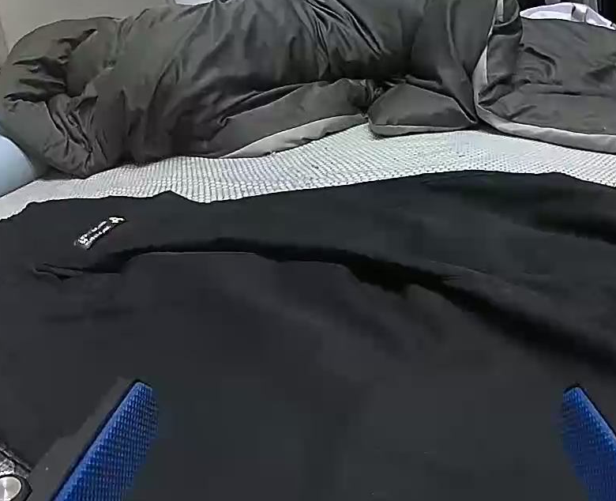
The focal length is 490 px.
From where this photo was taken, how far away is the bunched grey duvet @ (321, 62)? Tell me briefly.
Answer:
About 843 mm from the camera.
The spot at pixel (31, 174) nearer to the lens than the spot at pixel (130, 389)? Answer yes or no.
Answer:
No.
How far from the bunched grey duvet @ (321, 62) is the spot at pixel (333, 375)? Tell me briefly.
Answer:
Just about 715 mm.
